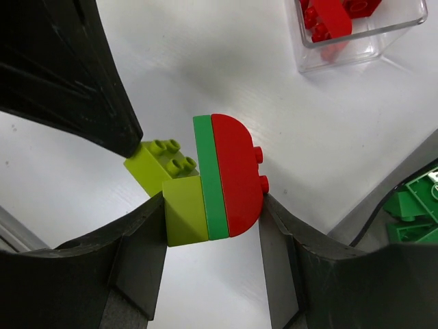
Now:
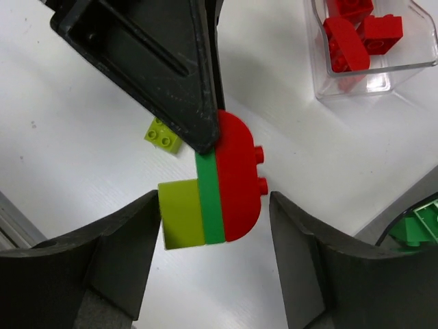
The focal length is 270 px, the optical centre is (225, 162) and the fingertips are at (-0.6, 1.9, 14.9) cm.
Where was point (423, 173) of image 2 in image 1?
[418, 142]
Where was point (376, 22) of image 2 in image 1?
out of view
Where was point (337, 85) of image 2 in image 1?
[319, 55]
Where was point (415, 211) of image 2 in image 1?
[408, 185]
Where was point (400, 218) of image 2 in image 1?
[392, 194]
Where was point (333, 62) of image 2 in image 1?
[313, 31]
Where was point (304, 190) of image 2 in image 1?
[294, 171]
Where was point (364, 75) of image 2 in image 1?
[347, 42]
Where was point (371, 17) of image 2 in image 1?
out of view
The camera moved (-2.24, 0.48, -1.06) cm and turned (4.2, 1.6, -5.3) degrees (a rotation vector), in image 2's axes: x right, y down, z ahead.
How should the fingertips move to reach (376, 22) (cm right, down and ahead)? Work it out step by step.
Match in image 1: out of view, so can't triangulate
Estimated depth ~ 23.1 cm
Right of the camera ~ 13.2 cm
Down from the camera ~ -12.1 cm
Offset = (right, down, depth) - fingertips = (13.2, -12.1, 23.1) - (-0.6, 1.9, 14.9) = (13.8, -14.0, 8.2) cm
Would the fingertips close on that exact spot? no
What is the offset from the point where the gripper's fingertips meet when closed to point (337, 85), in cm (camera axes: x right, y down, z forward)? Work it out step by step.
Match in image 1: (319, 55)
Lens distortion: small
Without the rotation = (319, 55) rotated by (-4.2, -1.6, 5.3) degrees = (317, 87)
Disparity in x = 317 - 337 = -20 px
Pixels from centre = 317 - 225 = 92 px
Depth = (focal length * move right - pixels from centre * move ahead) / disparity = (270 * (-2.24) - 92 * (-1.06)) / (-20) = (-604.8 - (-97.52)) / (-20) = -507.28 / (-20) = 25.4 cm
Right of the camera ~ 10.7 cm
Down from the camera ~ -7.3 cm
Offset = (right, down, depth) - fingertips = (10.7, -7.3, 25.4) - (-0.6, 1.9, 14.9) = (11.3, -9.2, 10.5) cm
Would the fingertips close on that exact spot? no
